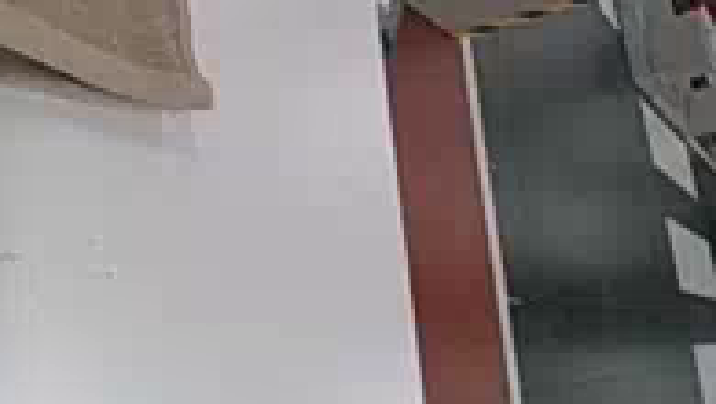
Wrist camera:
Q: Point x=413, y=42 is how far from the camera? No need to be exact. Say it as you would aloud.
A: two hundred ninety-three centimetres
Q: Tell me: point x=703, y=336 or point x=629, y=218, which is nearer the camera?
A: point x=629, y=218
Q: Point x=431, y=196 and point x=23, y=361: which is further from the camera?
A: point x=431, y=196
Q: At what distance from the camera does point x=431, y=170 appear? No need to be exact. Say it as you would aloud.
A: two hundred ninety centimetres
Q: distance from camera to point x=420, y=104? No need to be exact. Say it as you would aloud.
A: two hundred ninety-one centimetres
Q: distance from point x=420, y=104 to point x=629, y=218? No need to be exact. Say it as you would aloud.
A: two hundred ninety-four centimetres
Q: For the log: distance between point x=23, y=361 and point x=431, y=196? No need to be exact. Say it as you would aloud.
A: two hundred sixty-one centimetres
